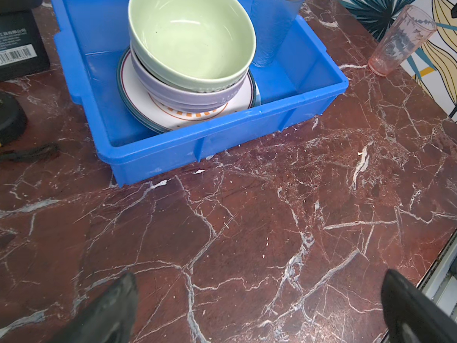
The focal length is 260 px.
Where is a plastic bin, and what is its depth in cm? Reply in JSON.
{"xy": [301, 82], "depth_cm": 49.1}
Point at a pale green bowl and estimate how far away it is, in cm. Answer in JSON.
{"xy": [192, 32], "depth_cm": 37.5}
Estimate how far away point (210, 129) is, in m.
0.287
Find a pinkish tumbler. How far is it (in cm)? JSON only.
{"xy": [412, 27], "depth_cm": 55.0}
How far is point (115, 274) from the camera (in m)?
0.273
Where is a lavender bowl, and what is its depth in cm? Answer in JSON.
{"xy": [187, 101], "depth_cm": 31.7}
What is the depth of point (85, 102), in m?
0.255
